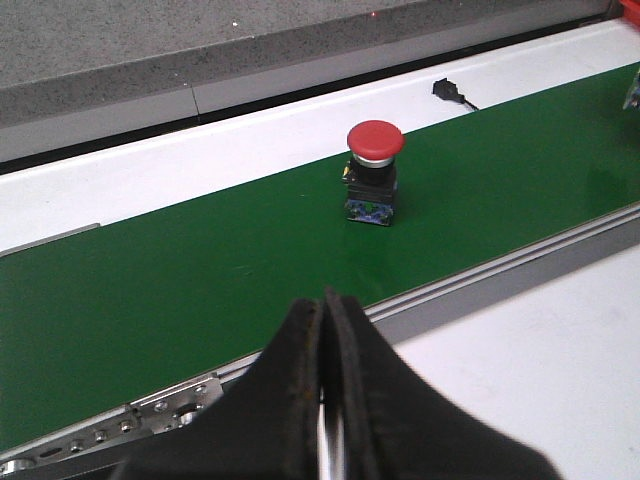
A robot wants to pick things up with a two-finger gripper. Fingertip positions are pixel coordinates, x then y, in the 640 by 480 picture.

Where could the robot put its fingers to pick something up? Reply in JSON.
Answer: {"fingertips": [[331, 167], [417, 171]]}

